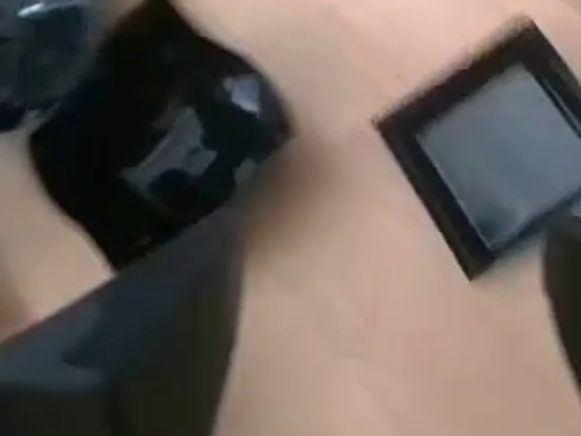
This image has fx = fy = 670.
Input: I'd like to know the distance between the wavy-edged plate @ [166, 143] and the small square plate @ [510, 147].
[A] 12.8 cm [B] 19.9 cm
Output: A
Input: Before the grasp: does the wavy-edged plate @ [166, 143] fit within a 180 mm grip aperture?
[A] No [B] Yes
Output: B
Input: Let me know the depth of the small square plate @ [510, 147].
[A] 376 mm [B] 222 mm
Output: B
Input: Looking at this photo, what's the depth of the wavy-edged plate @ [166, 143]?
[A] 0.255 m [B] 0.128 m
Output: A
